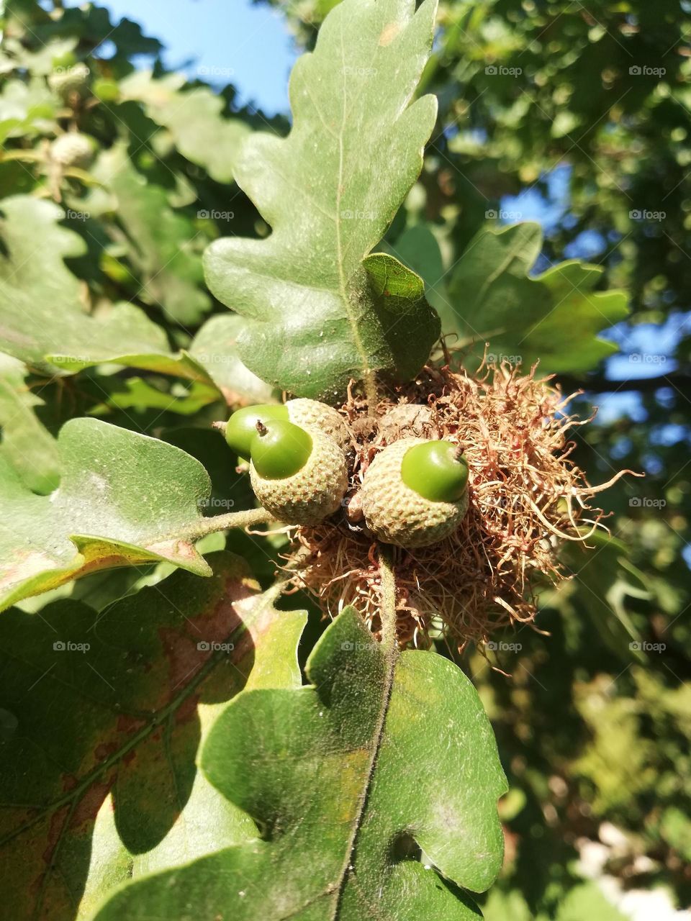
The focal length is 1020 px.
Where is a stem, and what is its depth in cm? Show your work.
Pixel: (388, 601)
Opposite edges: (385, 547), (390, 654)
Span in pixels = √((390 − 385)² + (654 − 547)²) = 107 px
True span ≈ 1.6 cm
Distance = focal length × true span ÷ span in pixels = 1020 × 1.6 ÷ 107 = 15.3 cm
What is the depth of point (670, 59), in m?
0.252
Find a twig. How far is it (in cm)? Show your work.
Pixel: (224, 523)
Opposite edges: (162, 539), (270, 513)
Span in pixels = √((270 − 162)² + (539 − 513)²) = 111 px
True span ≈ 1.8 cm
Distance = focal length × true span ÷ span in pixels = 1020 × 1.8 ÷ 111 = 16.5 cm
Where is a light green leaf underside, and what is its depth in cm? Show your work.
Pixel: (529, 304)
Opposite edges: (453, 270), (615, 346)
Span in pixels = √((615 − 453)² + (346 − 270)²) = 179 px
True span ≈ 3.5 cm
Distance = focal length × true span ÷ span in pixels = 1020 × 3.5 ÷ 179 = 19.9 cm
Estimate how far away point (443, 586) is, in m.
0.167
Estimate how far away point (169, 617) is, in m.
0.168
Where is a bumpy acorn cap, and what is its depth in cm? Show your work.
Pixel: (404, 503)
Opposite edges: (369, 464), (438, 540)
Span in pixels = √((438 − 369)² + (540 − 464)²) = 103 px
True span ≈ 1.5 cm
Distance = focal length × true span ÷ span in pixels = 1020 × 1.5 ÷ 103 = 14.9 cm
